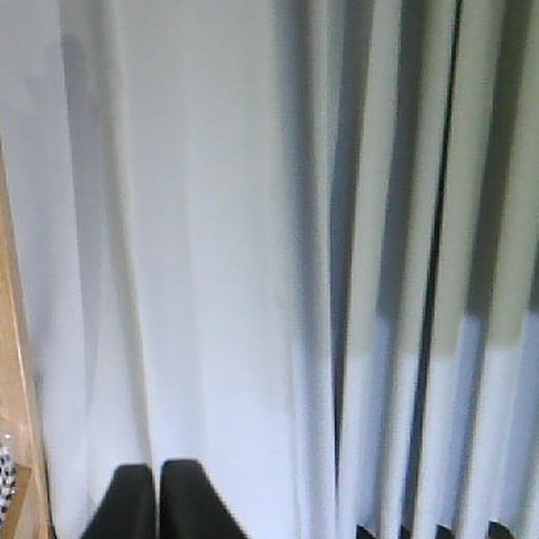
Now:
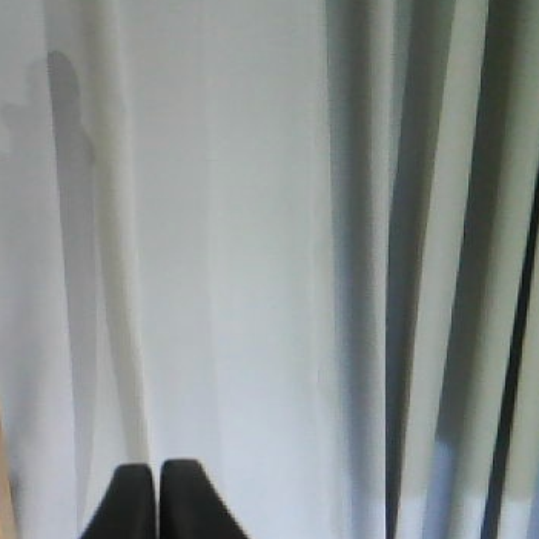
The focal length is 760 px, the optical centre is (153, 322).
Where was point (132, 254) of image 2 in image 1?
[128, 188]
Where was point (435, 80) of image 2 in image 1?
[363, 55]
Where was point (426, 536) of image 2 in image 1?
[367, 431]
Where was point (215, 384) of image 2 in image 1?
[194, 296]
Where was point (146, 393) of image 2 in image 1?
[140, 299]
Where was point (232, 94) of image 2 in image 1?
[204, 65]
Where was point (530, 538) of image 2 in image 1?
[452, 431]
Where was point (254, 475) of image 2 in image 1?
[224, 368]
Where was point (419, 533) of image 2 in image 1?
[360, 425]
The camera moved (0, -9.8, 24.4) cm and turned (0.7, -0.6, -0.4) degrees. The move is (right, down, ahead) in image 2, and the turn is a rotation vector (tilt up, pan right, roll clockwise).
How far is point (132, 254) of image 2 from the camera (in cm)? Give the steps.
Match in image 1: (128, 188)
Lens distortion: small
Without the rotation = (128, 188) rotated by (-0.7, 0.6, 0.4) degrees = (137, 197)
Parallax in y = 197 - 254 = -57 px
Pixels from centre = 197 - 322 = -125 px
Depth = (focal length * move down - pixels from centre * move ahead) / parallax = (760 * (-9.8) - (-125) * 24.4) / (-57) = (-7448 - (-3050)) / (-57) = -4398 / (-57) = 77.2 cm
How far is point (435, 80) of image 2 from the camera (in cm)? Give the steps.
Match in image 1: (363, 55)
Lens distortion: small
Without the rotation = (363, 55) rotated by (-0.7, 0.6, 0.4) degrees = (373, 66)
Parallax in x = 373 - 435 = -62 px
Pixels from centre = 373 - 153 = 220 px
Depth = (focal length * move right - pixels from centre * move ahead) / parallax = (760 * 0 - 220 * 24.4) / (-62) = (0 - 5368) / (-62) = -5368 / (-62) = 86.6 cm
